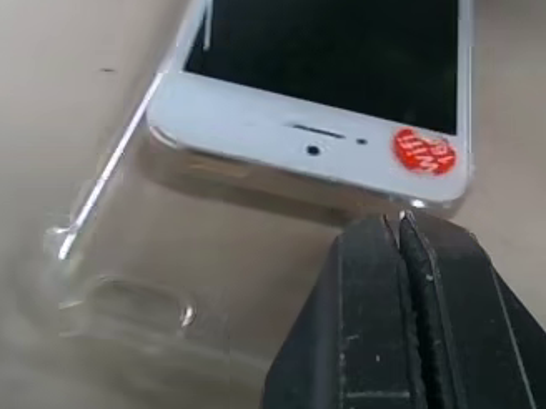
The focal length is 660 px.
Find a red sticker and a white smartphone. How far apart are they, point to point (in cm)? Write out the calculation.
Red sticker: at (423, 155), depth ≈ 11.7 cm
White smartphone: at (315, 64), depth ≈ 12.6 cm
Offset in the image plane ≈ 2.7 cm
Depth offset = 12.6 − 11.7 = 0.9 cm
Total distance = √(offset in the image plane² + depth offset²) = √(2.7² + 0.9²) = 2.8 cm
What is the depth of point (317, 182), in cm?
11.2
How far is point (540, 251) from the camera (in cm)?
12.4
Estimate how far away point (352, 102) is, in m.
0.12
